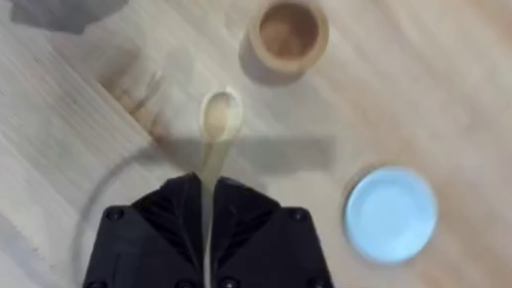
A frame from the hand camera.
How wide is the blue plate, so I know how far to open the claw? I need it in centimetres. Round it. Tell me briefly.

The blue plate is roughly 8cm across.

Find the distance between the cup located at (288, 32) and the blue plate located at (392, 215). I need it in centimetres. Round it. Answer in a sentence.

A string stretched from the cup to the blue plate would measure 18cm.

